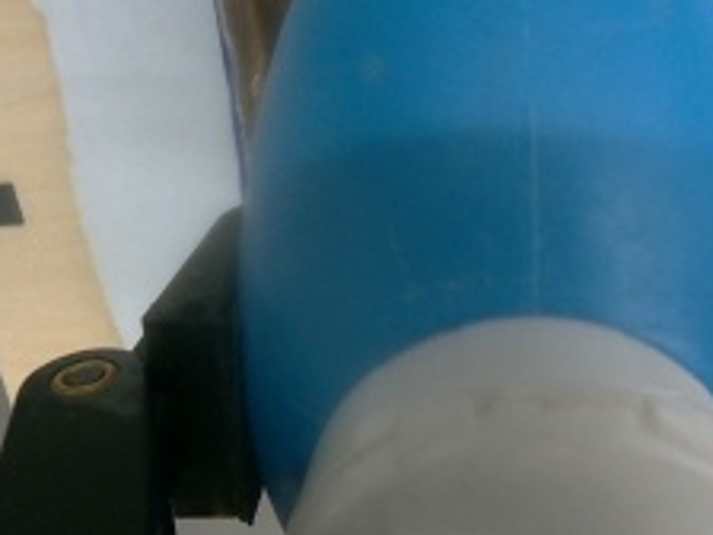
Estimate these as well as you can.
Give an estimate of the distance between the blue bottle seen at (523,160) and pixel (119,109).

10.8 inches

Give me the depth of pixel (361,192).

2.8 inches

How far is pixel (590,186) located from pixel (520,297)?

0.5 inches

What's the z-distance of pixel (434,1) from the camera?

2.7 inches

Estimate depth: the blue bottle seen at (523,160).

2.6 inches

